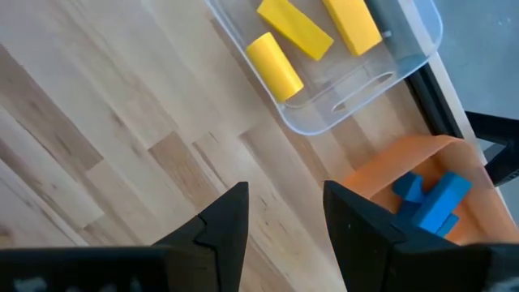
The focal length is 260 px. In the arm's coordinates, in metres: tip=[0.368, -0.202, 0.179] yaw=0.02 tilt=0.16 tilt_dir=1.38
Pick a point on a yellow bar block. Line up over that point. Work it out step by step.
Yellow bar block: pixel (263, 52)
Going straight down, the gripper lands at: (268, 129)
Error right in the image ≈ -0.005 m
Error up in the image ≈ 0.076 m
Image right, in the arm's axes = (cos(yaw), sin(yaw)) = (cos(0.02), sin(0.02)) = (1.000, 0.020)
Image up, in the arm's axes = (-sin(yaw), cos(yaw)) = (-0.020, 1.000)
Move = error right · image right + error up · image up = -0.005 · (1.000, 0.020) + 0.076 · (-0.020, 1.000) = (-0.007, 0.076) m
Goal = tip + move = (0.368, -0.202) + (-0.007, 0.076) = (0.361, -0.126) m
Distance to move = √((-0.007)² + 0.076²) = 0.076 m
Lined up to begin with (within 0.02 m)? 0.076 ≥ 0.02, so no
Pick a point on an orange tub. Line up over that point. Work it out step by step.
Orange tub: pixel (424, 153)
Going straight down, the gripper lands at: (268, 129)
Error right in the image ≈ 0.144 m
Error up in the image ≈ -0.016 m
Image right, in the arm's axes = (cos(yaw), sin(yaw)) = (cos(0.02), sin(0.02)) = (1.000, 0.020)
Image up, in the arm's axes = (-sin(yaw), cos(yaw)) = (-0.020, 1.000)
Move = error right · image right + error up · image up = 0.144 · (1.000, 0.020) + (-0.016) · (-0.020, 1.000) = (0.144, -0.013) m
Goal = tip + move = (0.368, -0.202) + (0.144, -0.013) = (0.512, -0.215) m
Distance to move = √(0.144² + (-0.013)²) = 0.145 m
Lined up to begin with (within 0.02 m)? 0.145 ≥ 0.02, so no
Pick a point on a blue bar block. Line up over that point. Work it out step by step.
Blue bar block: pixel (446, 195)
Going straight down, the gripper lands at: (268, 129)
Error right in the image ≈ 0.186 m
Error up in the image ≈ -0.066 m
Image right, in the arm's axes = (cos(yaw), sin(yaw)) = (cos(0.02), sin(0.02)) = (1.000, 0.020)
Image up, in the arm's axes = (-sin(yaw), cos(yaw)) = (-0.020, 1.000)
Move = error right · image right + error up · image up = 0.186 · (1.000, 0.020) + (-0.066) · (-0.020, 1.000) = (0.187, -0.062) m
Goal = tip + move = (0.368, -0.202) + (0.187, -0.062) = (0.555, -0.264) m
Distance to move = √(0.187² + (-0.062)²) = 0.197 m
Lined up to begin with (within 0.02 m)? 0.197 ≥ 0.02, so no
